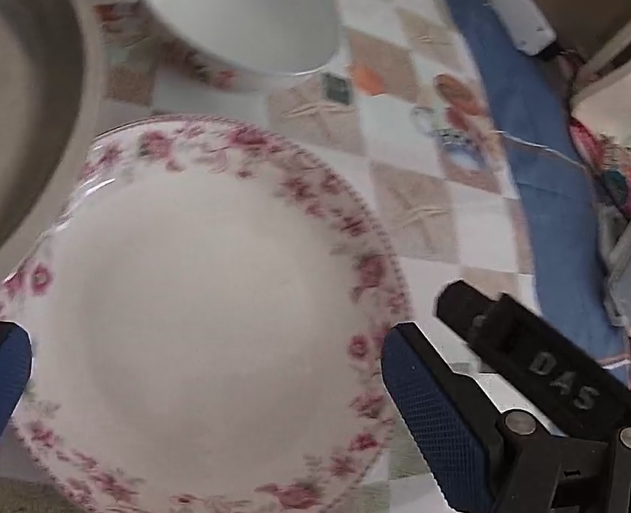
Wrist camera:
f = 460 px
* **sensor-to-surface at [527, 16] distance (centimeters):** 47
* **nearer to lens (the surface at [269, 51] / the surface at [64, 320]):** surface at [64, 320]
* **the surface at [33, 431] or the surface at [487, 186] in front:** surface at [33, 431]
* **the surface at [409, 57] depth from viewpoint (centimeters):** 35
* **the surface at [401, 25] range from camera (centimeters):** 36
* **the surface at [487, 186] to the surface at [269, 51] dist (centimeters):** 19
